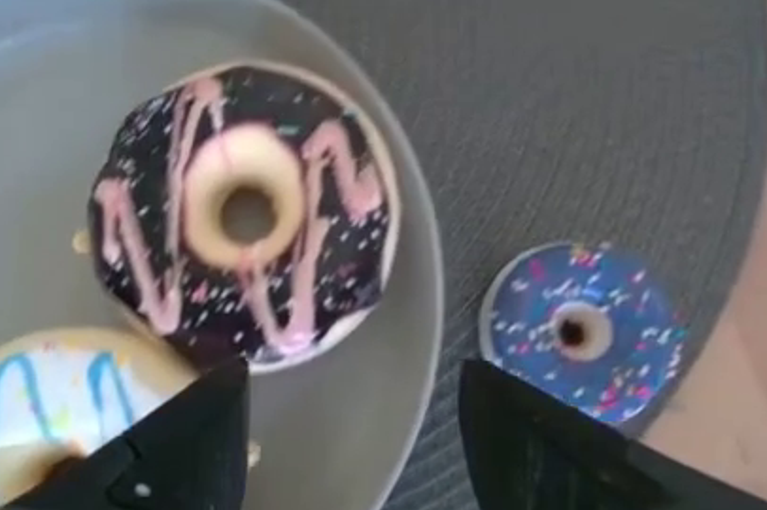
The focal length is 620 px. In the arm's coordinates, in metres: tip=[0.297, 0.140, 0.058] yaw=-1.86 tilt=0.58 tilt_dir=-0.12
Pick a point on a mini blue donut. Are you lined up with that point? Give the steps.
Mini blue donut: pixel (580, 331)
Going straight down, the gripper lands at: (369, 406)
Error right in the image ≈ 0.056 m
Error up in the image ≈ 0.019 m
Image right, in the arm's axes = (cos(yaw), sin(yaw)) = (cos(-1.86), sin(-1.86)) = (-0.285, -0.958)
Image up, in the arm's axes = (-sin(yaw), cos(yaw)) = (0.958, -0.285)
Move = error right × image right + error up × image up = 0.056 × (-0.285, -0.958) + 0.019 × (0.958, -0.285) = (0.002, -0.059) m
New position = tip + move = (0.297, 0.140) + (0.002, -0.059) = (0.299, 0.081) m
Distance to move = √(0.002² + (-0.059)²) = 0.059 m
Lined up (within 0.02 m)? 0.059 ≥ 0.02, so no
